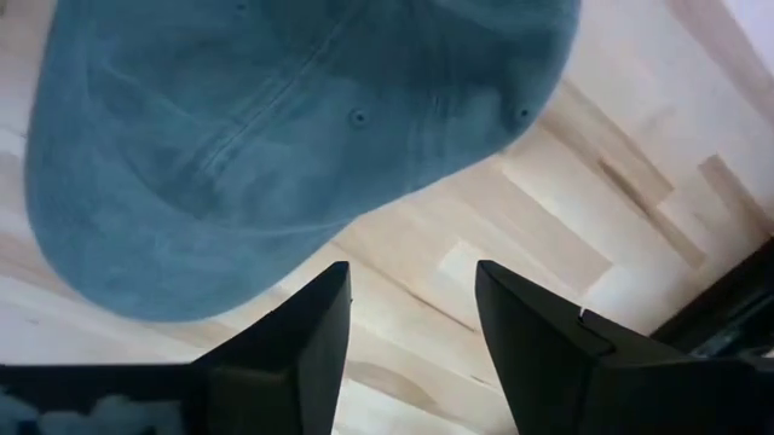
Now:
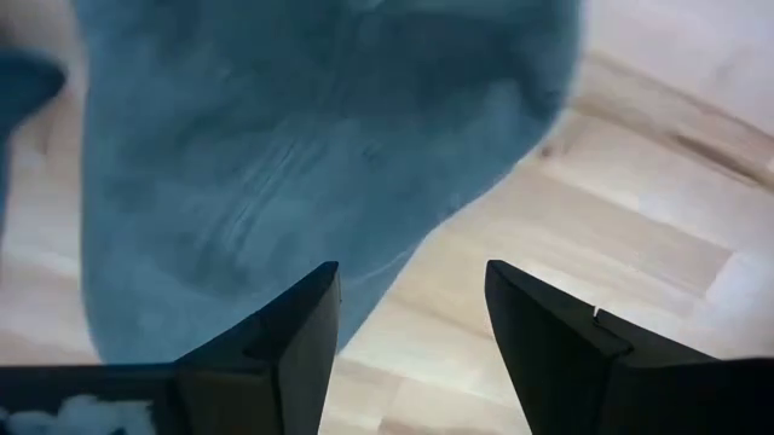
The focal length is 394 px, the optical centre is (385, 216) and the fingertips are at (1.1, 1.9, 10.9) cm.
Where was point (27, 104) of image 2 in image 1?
out of view
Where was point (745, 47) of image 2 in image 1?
[671, 108]
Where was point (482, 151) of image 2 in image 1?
[457, 144]
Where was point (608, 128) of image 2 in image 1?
[553, 143]
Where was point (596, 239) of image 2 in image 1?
[518, 232]
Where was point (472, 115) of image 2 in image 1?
[456, 111]
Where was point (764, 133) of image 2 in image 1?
[662, 176]
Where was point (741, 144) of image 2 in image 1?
[646, 182]
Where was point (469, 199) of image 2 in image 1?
[435, 180]
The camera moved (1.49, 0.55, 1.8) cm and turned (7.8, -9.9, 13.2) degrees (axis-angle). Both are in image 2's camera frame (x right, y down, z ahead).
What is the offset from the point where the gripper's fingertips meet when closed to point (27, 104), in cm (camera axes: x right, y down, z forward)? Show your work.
In image 1: out of view, so can't triangulate
Depth: about 17.1 cm
Right of the camera: about -15.7 cm
Down from the camera: about -4.9 cm
From the fingertips = (right, down, depth) - fingertips = (-15.7, -4.9, 17.1) - (1.1, 1.9, 10.9) = (-16.8, -6.8, 6.2) cm
Between the fingers? no
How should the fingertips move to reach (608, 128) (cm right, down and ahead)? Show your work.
In image 1: (553, 143)
Lens distortion: small
Corrected for the turn = (553, 143) rotated by (-7.8, 9.9, -13.2) degrees = (618, 146)
Disparity in y = 146 - 128 = 18 px
Pixels from centre = 146 - 216 = -70 px
Depth = (focal length * move down - pixels from centre * move ahead) / disparity = (394 * 0.55 - (-70) * 1.8) / 18 = (216.7 - (-126)) / 18 = 342.7 / 18 = 19.0 cm
Right of the camera: about 10.9 cm
Down from the camera: about -4.3 cm
From the fingertips = (right, down, depth) - fingertips = (10.9, -4.3, 19.0) - (1.1, 1.9, 10.9) = (9.8, -6.2, 8.1) cm
Between the fingers? no
